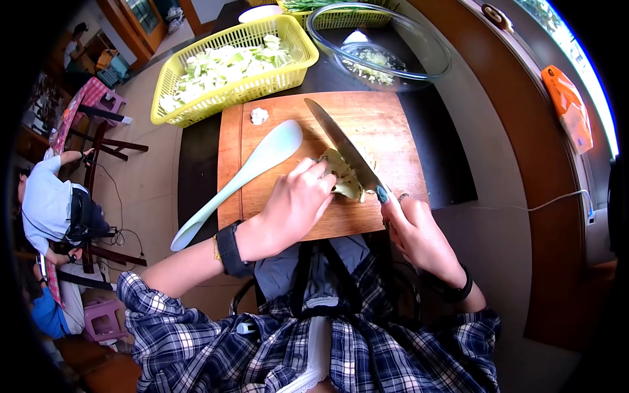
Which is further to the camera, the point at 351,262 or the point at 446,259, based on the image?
the point at 351,262

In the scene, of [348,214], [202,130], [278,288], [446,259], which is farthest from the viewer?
[278,288]

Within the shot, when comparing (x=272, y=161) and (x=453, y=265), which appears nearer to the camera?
(x=453, y=265)

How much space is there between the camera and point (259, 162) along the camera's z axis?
0.299m

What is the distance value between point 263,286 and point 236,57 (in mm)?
602

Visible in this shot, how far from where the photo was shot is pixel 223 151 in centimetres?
31.0

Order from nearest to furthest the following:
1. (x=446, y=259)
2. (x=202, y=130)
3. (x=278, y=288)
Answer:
(x=446, y=259), (x=202, y=130), (x=278, y=288)

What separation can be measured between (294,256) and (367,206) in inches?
12.39

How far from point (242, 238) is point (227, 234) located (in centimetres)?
1.8

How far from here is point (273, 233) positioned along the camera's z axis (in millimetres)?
209

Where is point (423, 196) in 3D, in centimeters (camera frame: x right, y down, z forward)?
(18.0, -1.4, 30.3)

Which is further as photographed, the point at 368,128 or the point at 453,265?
the point at 368,128

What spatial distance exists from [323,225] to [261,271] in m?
0.349

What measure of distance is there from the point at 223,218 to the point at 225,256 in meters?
0.110

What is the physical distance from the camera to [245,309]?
84.1cm

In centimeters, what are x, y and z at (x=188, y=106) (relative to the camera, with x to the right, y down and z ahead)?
(-22.1, -17.1, 26.4)

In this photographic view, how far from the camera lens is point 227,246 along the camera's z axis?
20.1 centimetres

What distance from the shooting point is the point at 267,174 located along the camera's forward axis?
0.305 m

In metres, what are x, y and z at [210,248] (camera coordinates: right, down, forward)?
(-0.120, 0.049, 0.203)

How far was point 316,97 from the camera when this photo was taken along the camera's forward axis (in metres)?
0.335

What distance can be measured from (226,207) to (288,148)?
0.447 feet

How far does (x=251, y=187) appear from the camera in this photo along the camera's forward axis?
0.300m

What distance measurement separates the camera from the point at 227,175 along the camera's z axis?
304mm
